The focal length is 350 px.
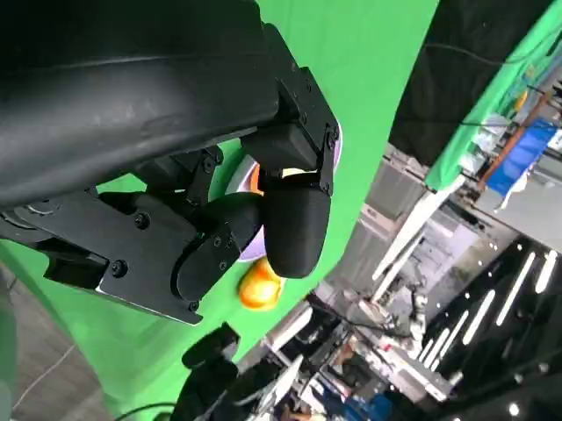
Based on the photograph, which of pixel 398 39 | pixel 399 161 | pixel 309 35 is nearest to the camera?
pixel 309 35

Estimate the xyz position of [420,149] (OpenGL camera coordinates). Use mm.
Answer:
(436, 204, -1120)

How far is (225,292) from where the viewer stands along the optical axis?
0.48m

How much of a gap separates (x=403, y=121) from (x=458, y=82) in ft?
0.69

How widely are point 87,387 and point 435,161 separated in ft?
5.40

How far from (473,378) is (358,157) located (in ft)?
15.61

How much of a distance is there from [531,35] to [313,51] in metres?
0.72

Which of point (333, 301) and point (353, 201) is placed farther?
point (333, 301)

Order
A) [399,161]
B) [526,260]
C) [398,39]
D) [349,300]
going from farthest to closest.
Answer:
[526,260] > [349,300] > [399,161] > [398,39]

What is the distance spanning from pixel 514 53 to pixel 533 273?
14.885 ft

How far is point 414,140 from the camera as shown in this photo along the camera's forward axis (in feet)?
3.66

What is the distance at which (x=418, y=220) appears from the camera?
1562 mm

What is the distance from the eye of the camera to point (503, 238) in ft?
14.68

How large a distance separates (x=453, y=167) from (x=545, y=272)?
13.560ft

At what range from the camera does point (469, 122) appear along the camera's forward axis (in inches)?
37.86

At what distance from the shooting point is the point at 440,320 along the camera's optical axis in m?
5.00

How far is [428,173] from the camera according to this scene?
1.14 m

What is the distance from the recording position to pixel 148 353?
16.28 inches

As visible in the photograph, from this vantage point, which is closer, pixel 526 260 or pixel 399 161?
pixel 399 161

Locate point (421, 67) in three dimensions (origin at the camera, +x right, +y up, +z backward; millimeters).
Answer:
(381, 405, -961)

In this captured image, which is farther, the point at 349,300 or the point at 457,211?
the point at 457,211

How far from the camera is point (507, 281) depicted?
14.782 ft

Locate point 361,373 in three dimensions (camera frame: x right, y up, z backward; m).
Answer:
(0.793, -1.702, -3.612)
